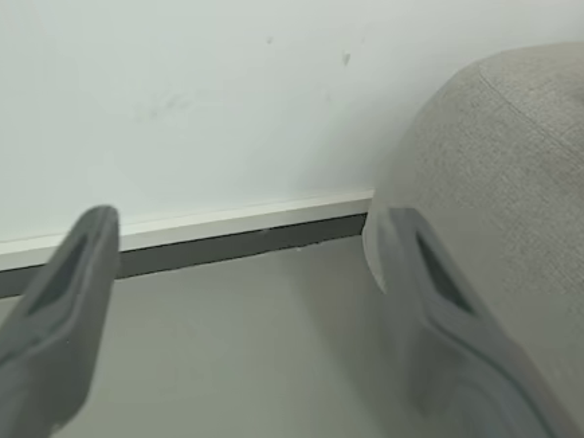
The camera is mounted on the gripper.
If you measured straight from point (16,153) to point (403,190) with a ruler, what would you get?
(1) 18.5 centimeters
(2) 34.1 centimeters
(2)
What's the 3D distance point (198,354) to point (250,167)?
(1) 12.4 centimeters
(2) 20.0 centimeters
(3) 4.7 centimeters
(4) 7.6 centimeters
(2)
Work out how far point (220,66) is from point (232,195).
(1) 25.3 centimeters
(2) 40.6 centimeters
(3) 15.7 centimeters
(3)
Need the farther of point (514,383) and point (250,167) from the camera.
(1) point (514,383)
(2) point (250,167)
(2)
